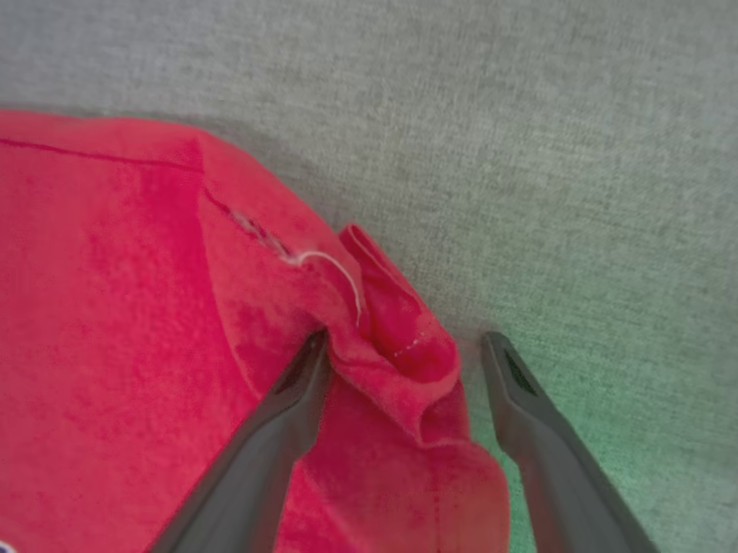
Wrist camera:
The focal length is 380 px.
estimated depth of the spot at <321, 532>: 103mm
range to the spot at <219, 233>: 97mm
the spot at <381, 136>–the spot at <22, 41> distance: 107mm
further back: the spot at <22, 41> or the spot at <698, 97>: The spot at <22, 41>
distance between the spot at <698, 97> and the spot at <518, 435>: 93mm
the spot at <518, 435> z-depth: 74mm
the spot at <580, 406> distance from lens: 92mm
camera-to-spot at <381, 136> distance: 96mm
